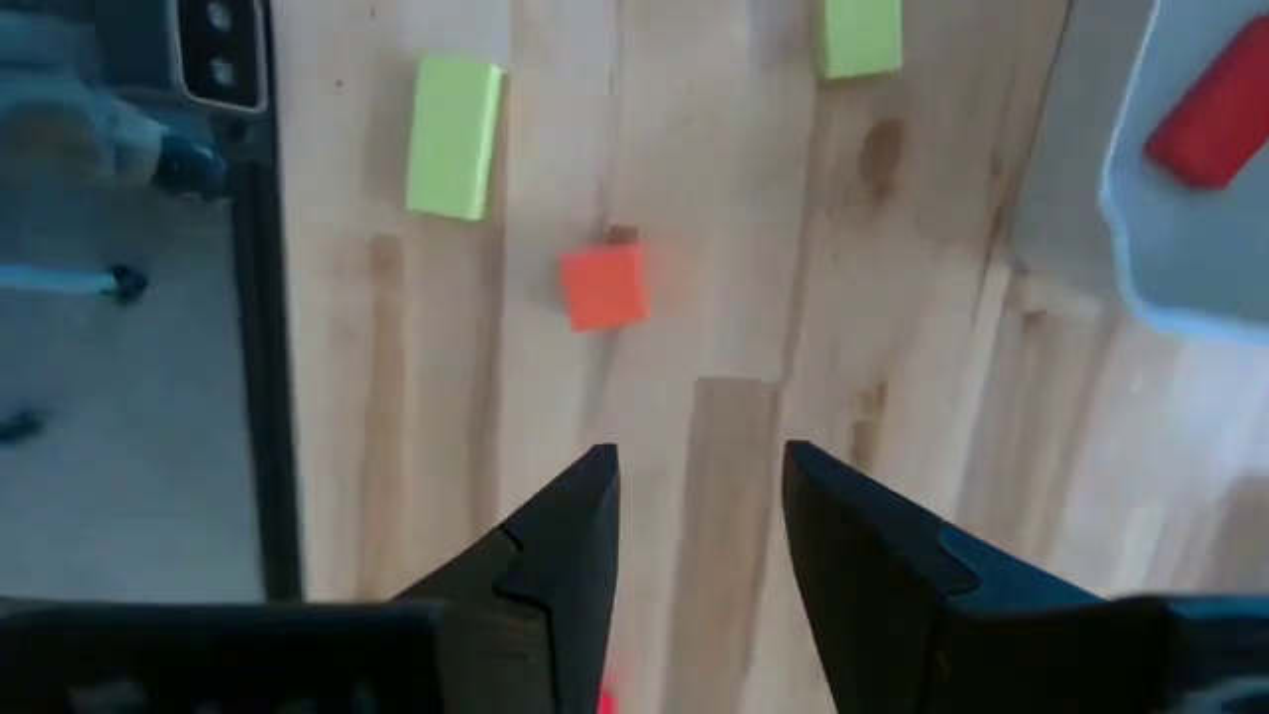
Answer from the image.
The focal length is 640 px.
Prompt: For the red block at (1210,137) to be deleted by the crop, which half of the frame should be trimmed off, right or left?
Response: Right

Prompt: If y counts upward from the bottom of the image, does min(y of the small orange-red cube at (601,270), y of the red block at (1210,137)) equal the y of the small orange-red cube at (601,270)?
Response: Yes

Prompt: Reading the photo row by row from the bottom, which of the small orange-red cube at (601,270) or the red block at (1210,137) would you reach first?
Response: The small orange-red cube

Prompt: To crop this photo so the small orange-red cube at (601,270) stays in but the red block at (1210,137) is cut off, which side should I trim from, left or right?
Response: Right

